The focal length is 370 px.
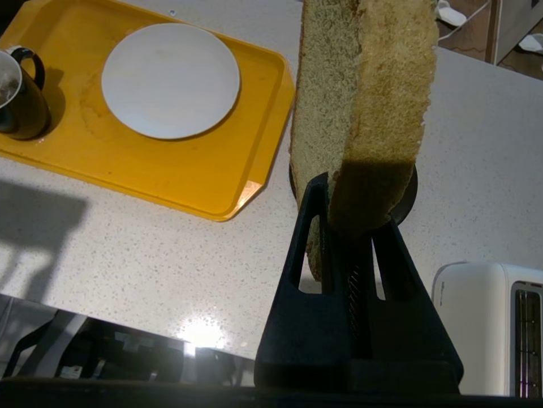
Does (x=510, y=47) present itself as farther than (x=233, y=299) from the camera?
Yes

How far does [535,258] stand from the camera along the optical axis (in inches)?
21.84

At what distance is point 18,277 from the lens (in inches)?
20.09

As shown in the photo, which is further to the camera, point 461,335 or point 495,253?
point 495,253

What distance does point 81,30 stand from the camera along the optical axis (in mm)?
614

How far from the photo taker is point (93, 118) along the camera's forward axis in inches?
22.66

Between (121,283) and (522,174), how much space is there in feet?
2.17

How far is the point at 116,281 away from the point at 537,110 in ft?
2.52

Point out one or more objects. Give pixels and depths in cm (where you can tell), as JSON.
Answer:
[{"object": "white two-slot toaster", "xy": [519, 328], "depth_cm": 36.5}, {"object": "bread", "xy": [361, 102]}]

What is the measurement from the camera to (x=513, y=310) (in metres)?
0.37

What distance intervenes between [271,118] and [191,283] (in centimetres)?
26.9

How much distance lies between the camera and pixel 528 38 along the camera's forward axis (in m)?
1.73

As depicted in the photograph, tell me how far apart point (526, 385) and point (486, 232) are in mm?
269

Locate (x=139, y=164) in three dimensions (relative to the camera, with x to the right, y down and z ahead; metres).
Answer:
(-0.192, -0.058, 0.559)

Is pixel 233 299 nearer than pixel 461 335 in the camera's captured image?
No

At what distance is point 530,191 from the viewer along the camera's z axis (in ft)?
1.93

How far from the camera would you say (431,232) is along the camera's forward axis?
557 mm

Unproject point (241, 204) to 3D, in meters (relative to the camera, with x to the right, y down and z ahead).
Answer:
(-0.042, 0.001, 0.531)
